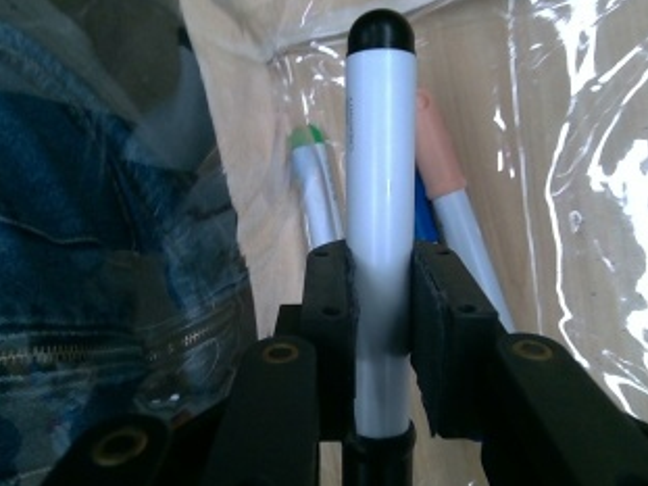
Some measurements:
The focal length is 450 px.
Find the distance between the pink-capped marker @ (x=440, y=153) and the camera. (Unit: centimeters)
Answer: 19.0 cm
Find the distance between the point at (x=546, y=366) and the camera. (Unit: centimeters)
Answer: 6.7 cm
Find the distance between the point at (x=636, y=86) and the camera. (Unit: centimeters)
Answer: 18.5 cm
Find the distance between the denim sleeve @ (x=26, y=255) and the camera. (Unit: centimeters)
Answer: 18.3 cm
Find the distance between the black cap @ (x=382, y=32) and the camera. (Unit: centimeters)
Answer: 9.3 cm
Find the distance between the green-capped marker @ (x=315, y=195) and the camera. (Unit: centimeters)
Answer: 19.6 cm
